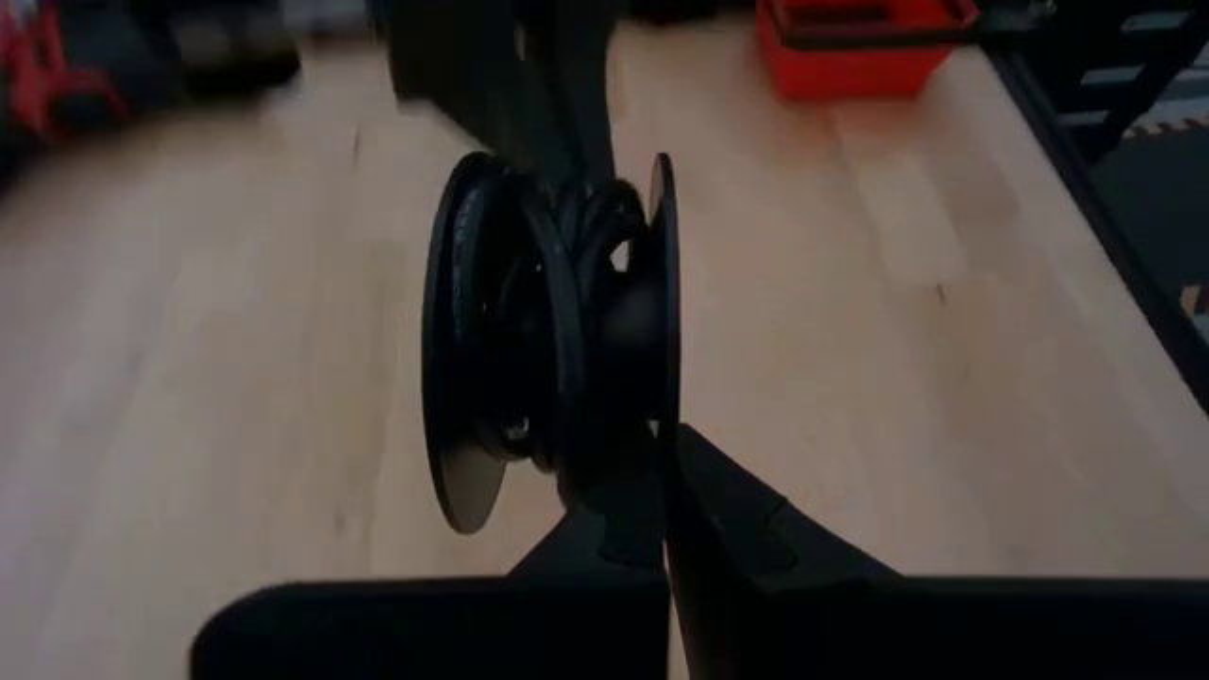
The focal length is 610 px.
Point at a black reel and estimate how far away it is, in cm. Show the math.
Position in the image: (552, 284)
Edges: (424, 342), (679, 342)
Span in pixels = 679 - 424 = 255 px
True span ≈ 4.1 cm
Distance from the camera = focal length · true span / span in pixels = 610 · 4.1 / 255 = 9.8 cm
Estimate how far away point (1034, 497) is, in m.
0.259
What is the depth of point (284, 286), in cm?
33.1
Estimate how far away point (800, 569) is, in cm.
5.9
